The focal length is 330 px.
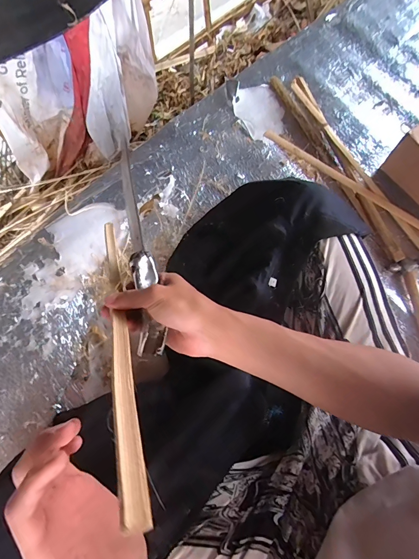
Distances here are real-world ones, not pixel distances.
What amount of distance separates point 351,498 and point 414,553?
123mm

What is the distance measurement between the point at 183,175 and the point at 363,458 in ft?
1.933

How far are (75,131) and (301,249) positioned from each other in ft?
3.281

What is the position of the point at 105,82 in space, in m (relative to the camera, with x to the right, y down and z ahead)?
(-0.324, -0.613, 1.027)

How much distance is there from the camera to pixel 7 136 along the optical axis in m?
1.026

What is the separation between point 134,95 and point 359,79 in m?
0.778

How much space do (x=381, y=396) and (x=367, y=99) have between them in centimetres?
69.4

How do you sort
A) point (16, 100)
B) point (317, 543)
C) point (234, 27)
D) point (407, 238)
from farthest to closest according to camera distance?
point (234, 27)
point (16, 100)
point (407, 238)
point (317, 543)

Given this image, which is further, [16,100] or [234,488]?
[16,100]

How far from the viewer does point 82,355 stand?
607mm

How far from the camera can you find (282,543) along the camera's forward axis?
39.6 cm

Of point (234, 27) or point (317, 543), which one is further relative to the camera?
point (234, 27)

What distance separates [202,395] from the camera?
1.489 ft

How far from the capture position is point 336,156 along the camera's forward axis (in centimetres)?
70.0

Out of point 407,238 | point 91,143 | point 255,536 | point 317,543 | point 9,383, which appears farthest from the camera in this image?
point 91,143

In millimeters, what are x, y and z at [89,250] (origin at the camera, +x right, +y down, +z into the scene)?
(-235, -56, 647)

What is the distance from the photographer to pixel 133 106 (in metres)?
1.213

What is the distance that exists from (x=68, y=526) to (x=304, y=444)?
0.297 meters

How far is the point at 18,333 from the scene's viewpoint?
0.592 meters

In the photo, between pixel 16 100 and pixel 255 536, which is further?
pixel 16 100

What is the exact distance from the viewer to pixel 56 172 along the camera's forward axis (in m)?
1.240

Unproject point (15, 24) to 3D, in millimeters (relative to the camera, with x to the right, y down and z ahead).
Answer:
(-459, -603, 780)

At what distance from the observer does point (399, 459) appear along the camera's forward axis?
39.5cm
